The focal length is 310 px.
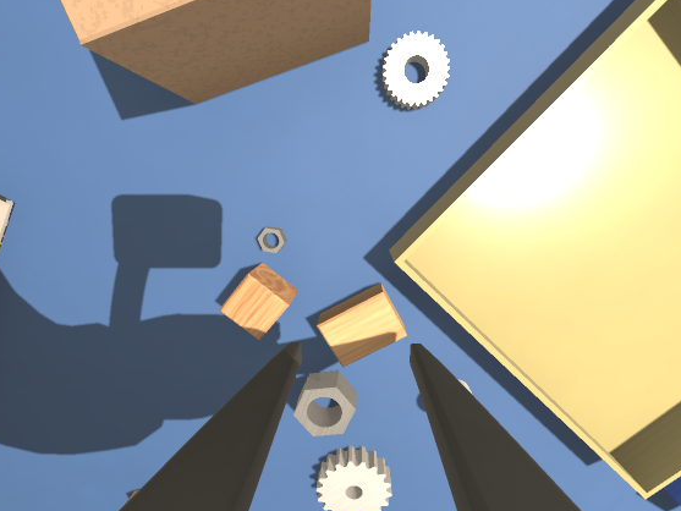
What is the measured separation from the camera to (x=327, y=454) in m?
0.207

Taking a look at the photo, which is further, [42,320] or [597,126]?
[42,320]

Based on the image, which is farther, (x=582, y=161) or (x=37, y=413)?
(x=37, y=413)

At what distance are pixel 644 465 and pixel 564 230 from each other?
0.510 ft

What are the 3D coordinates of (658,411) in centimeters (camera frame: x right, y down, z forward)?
(20.2, 9.9, 18.2)

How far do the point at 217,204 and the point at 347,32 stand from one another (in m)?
0.106

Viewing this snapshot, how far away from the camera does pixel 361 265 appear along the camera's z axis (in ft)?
0.587

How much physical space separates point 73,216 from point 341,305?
157mm

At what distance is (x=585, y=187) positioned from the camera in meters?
0.159

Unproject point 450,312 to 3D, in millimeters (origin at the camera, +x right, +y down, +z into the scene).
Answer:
(55, 29, 151)

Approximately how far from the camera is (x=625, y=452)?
186 mm

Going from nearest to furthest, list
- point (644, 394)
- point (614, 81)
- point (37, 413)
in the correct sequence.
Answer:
1. point (614, 81)
2. point (644, 394)
3. point (37, 413)

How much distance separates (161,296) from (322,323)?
9.9 cm

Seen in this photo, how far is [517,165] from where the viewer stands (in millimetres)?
159

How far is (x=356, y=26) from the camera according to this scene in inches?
5.42

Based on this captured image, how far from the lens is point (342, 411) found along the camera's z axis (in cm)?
18.0

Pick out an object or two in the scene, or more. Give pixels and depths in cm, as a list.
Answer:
- gear [350,473]: 19.4 cm
- nut [322,415]: 19.3 cm
- block [361,325]: 16.6 cm
- tray [619,235]: 16.3 cm
- cube [259,301]: 16.0 cm

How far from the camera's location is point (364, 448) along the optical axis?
20.3cm
